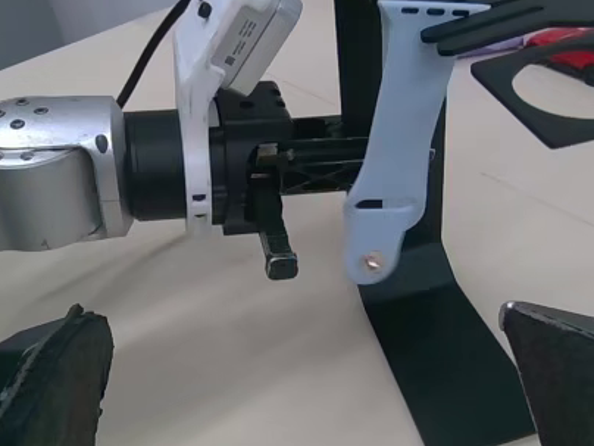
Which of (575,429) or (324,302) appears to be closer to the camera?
(575,429)

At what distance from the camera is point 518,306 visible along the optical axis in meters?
0.099

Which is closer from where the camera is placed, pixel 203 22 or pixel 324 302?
pixel 203 22

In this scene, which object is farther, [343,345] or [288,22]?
[343,345]

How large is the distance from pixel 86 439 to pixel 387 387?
203mm

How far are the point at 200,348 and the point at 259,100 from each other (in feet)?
0.425

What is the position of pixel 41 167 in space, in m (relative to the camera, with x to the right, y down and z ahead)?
(-0.096, -0.021, 0.213)

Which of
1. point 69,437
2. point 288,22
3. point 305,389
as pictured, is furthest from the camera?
point 305,389

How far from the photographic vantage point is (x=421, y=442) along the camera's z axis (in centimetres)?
24.3

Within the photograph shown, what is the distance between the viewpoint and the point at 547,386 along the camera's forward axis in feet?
0.291

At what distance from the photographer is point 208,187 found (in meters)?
0.236

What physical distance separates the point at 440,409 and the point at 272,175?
12.4 cm

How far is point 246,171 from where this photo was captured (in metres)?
0.237

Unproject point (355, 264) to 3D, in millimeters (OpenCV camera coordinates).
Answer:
(23, 17, 240)

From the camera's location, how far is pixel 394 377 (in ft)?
0.882

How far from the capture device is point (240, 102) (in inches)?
9.50

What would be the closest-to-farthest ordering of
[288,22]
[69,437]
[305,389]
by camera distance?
1. [69,437]
2. [288,22]
3. [305,389]

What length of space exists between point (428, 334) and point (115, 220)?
15.7 cm

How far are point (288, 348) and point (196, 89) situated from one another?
0.138m

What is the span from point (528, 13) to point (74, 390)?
0.157 meters

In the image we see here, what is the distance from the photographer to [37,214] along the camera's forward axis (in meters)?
0.223

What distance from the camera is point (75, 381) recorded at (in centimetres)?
7.8

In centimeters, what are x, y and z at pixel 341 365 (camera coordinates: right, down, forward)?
(2.1, 6.8, 27.8)
